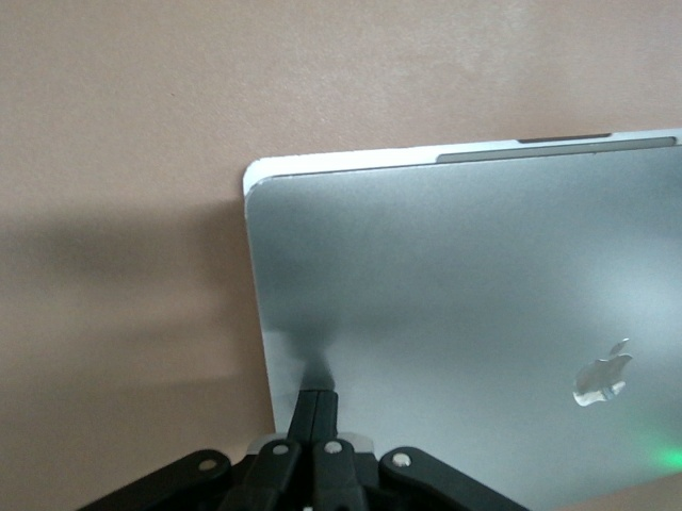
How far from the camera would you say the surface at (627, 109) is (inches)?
8.1 in

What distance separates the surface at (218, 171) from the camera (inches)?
6.6 in

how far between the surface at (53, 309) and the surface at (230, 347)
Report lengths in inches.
2.8 in

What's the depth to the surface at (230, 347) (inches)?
7.3 in

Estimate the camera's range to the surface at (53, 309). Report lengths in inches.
6.5 in

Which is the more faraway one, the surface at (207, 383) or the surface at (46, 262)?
the surface at (207, 383)

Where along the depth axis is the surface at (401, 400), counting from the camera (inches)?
7.9 in

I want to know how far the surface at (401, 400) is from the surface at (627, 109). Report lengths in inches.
7.3 in

